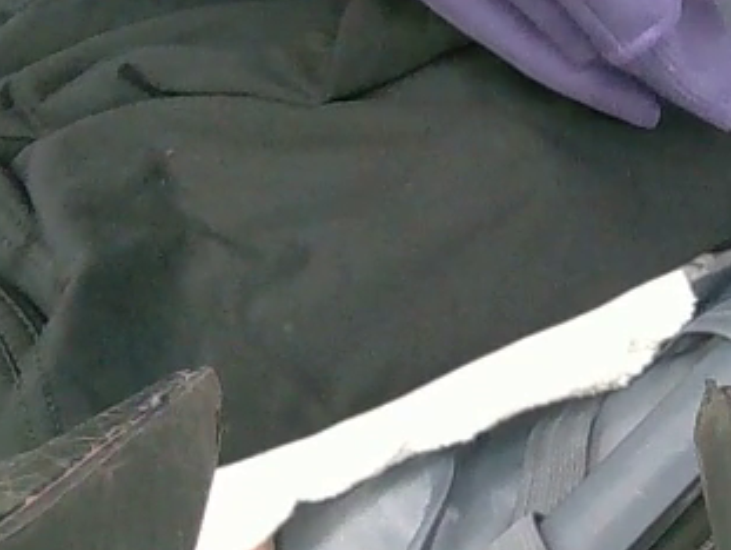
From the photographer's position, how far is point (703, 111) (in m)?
0.257

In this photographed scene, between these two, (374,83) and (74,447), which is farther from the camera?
(374,83)

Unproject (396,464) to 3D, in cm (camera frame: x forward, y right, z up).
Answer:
(31.6, 1.1, -6.5)

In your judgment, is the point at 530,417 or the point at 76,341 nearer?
the point at 76,341

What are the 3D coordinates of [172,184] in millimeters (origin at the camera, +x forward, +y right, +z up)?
(281, -56, 27)

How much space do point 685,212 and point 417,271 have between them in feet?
0.286

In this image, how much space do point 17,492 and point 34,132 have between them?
21.5cm

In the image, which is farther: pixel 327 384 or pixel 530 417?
pixel 530 417

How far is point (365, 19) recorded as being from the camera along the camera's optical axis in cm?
29.2

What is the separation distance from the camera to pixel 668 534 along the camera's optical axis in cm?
22.2

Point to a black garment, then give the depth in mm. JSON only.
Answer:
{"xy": [306, 219], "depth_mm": 276}

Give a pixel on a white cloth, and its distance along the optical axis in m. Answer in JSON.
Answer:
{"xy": [468, 407], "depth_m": 0.284}

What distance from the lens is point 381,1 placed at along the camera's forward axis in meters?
0.292

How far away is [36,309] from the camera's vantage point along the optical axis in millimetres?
265

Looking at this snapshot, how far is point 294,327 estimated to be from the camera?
269 mm

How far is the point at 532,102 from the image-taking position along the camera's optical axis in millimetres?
283

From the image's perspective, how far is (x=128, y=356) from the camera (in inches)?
10.12

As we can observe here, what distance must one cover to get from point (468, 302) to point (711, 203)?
0.086m

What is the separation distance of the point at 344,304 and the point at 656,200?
0.102 meters
